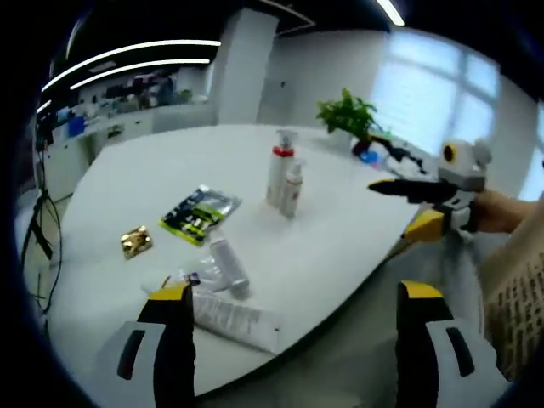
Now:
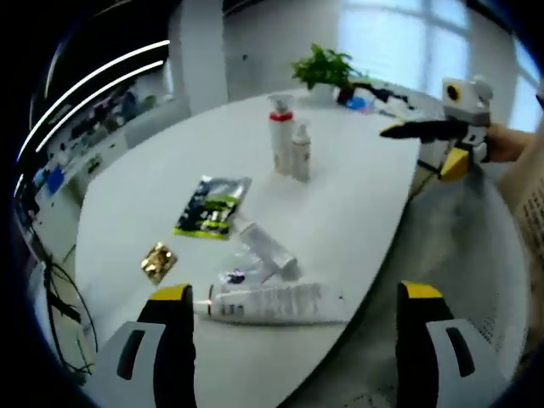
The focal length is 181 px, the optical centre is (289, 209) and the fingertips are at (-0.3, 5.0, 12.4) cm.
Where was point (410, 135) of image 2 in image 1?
[398, 193]
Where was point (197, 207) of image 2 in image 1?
[186, 210]
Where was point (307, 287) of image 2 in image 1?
[247, 310]
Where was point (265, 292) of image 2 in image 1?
[209, 299]
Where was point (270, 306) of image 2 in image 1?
[209, 312]
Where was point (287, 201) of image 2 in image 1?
[266, 231]
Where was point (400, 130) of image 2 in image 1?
[389, 186]
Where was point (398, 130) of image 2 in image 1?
[386, 185]
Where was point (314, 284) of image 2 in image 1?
[255, 309]
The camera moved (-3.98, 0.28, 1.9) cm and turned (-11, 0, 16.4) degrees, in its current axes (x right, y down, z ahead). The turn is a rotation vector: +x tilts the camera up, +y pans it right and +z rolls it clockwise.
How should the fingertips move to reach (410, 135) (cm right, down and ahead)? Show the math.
Same point in image 1: (398, 193)
Lens distortion: too large to triangulate
Estimated depth ≈ 21.2 cm
Right of the camera ≈ 18.4 cm
Down from the camera ≈ -11.2 cm
Offset = (right, down, depth) − fingertips = (18.4, -11.2, 21.2) − (-0.3, 5.0, 12.4) = (18.7, -16.2, 8.8) cm
If I closed now, would that point be between the fingertips? no
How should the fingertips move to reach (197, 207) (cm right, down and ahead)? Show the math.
Same point in image 1: (186, 210)
Lens distortion: too large to triangulate
Estimated depth ≈ 31.4 cm
Right of the camera ≈ -17.6 cm
Down from the camera ≈ -0.3 cm
Offset = (right, down, depth) − fingertips = (-17.6, -0.3, 31.4) − (-0.3, 5.0, 12.4) = (-17.3, -5.3, 19.0) cm
If I closed now, would that point be between the fingertips? no
